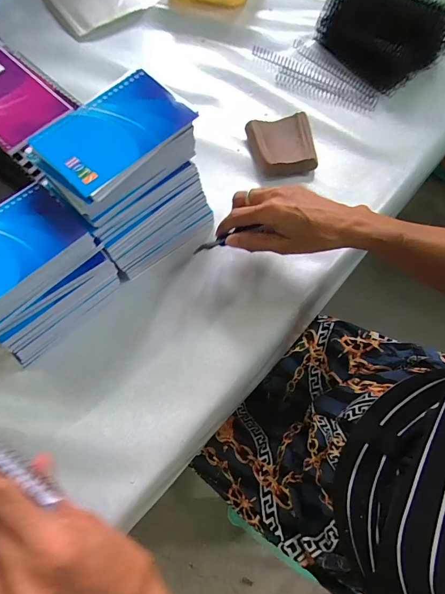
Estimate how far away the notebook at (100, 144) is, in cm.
29.6
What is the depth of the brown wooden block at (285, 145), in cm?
44.9
